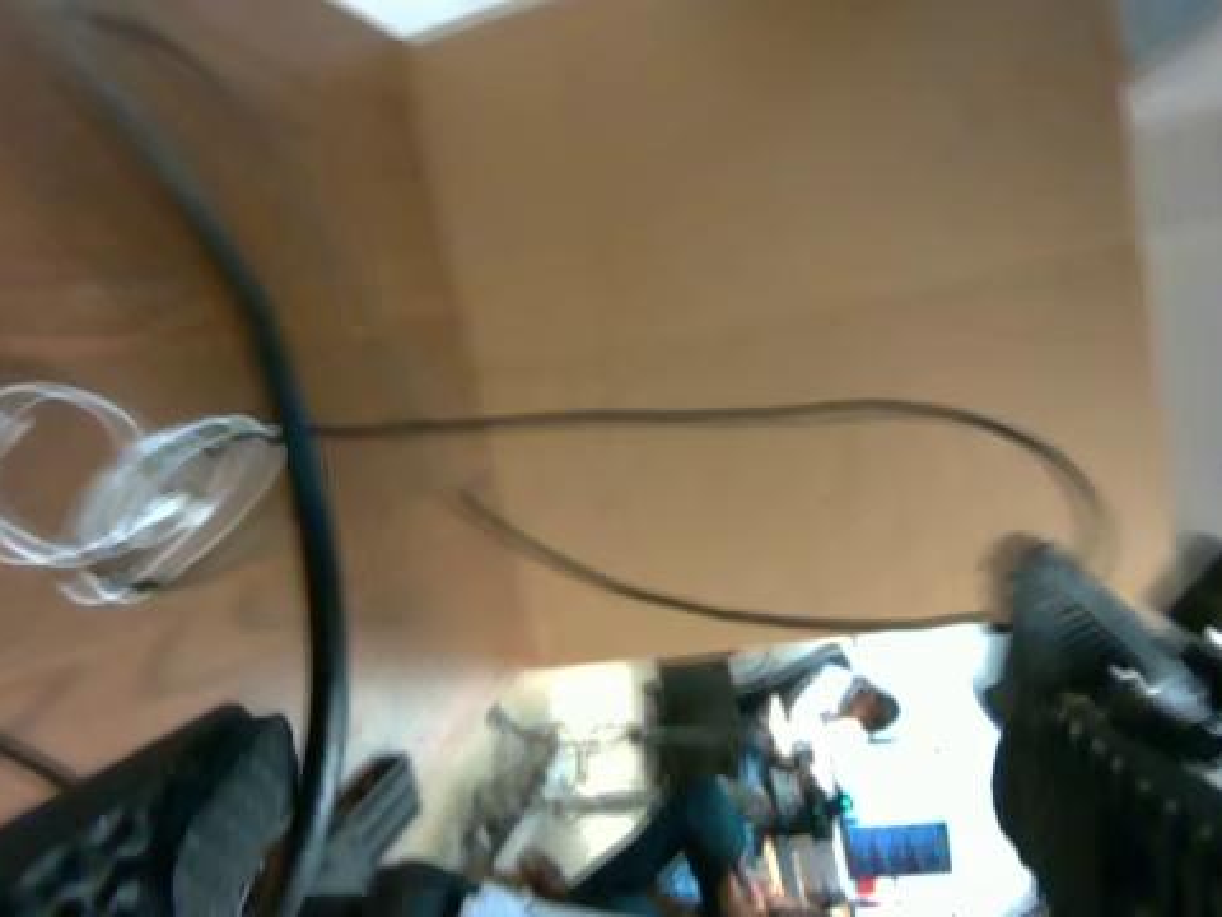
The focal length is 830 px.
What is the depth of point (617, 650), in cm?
109.1
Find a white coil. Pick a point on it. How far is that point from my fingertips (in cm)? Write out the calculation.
Where the fingertips would meet: at (644, 752), depth ≈ 9.5 cm
White coil: at (192, 472), depth ≈ 59.5 cm
Ahead = object depth − fingertip depth = 59.5 − 9.5 = 50.0 cm
Right of the fingertips ≈ -33.2 cm
Down from the fingertips ≈ -2.4 cm
Total distance = √(ahead² + right² + down²) = √(50.0² + (-33.2)² + (-2.4)²) = 60.1 cm
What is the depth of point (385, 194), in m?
0.913
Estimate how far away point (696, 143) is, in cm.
93.3
